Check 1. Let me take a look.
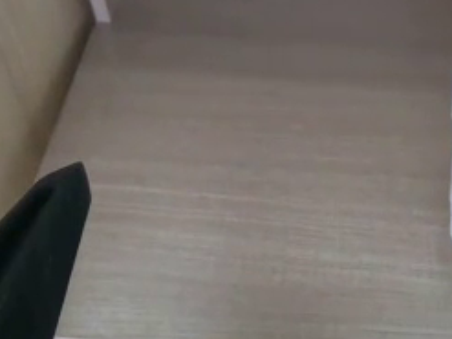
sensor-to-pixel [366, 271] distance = 42.7 cm
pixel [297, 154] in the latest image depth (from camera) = 49.6 cm
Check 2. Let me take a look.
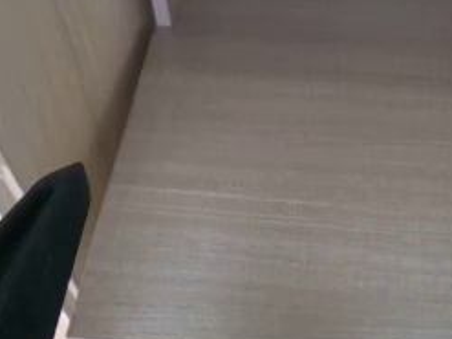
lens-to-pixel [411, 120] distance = 51.4 cm
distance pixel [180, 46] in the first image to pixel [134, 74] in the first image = 5.4 cm
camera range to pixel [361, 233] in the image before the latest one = 44.7 cm
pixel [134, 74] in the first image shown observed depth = 55.9 cm
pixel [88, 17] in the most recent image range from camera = 48.0 cm
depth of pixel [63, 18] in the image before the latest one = 56.2 cm
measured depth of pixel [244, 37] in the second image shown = 58.4 cm
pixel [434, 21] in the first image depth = 59.4 cm
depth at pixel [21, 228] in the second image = 11.0 cm
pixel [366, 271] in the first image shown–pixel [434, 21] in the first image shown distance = 29.5 cm
